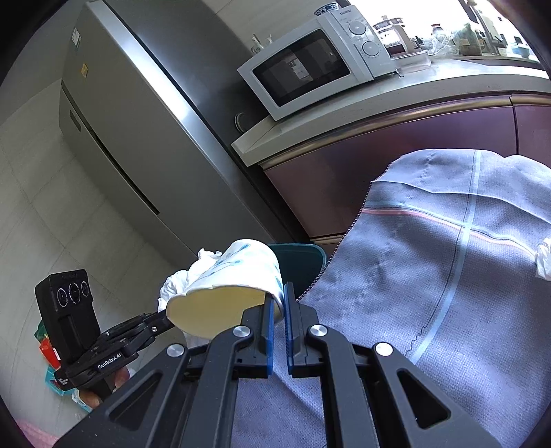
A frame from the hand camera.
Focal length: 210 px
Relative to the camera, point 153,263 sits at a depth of 1216mm.
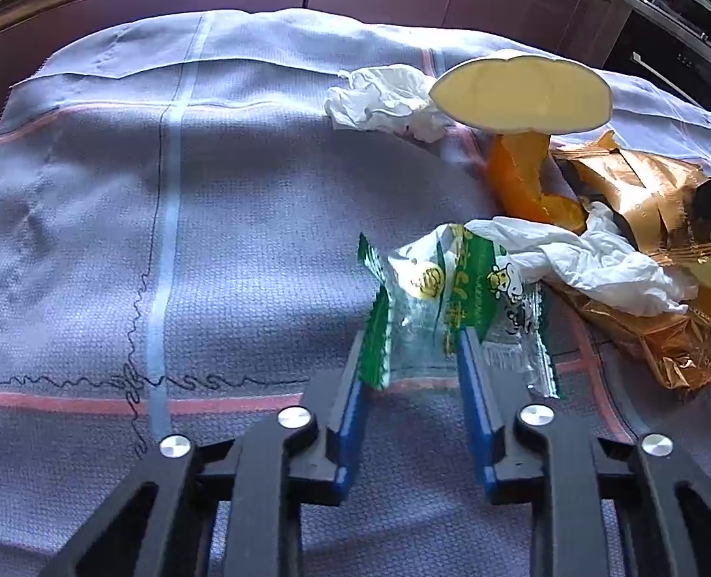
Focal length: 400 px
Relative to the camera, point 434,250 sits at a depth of 135mm.
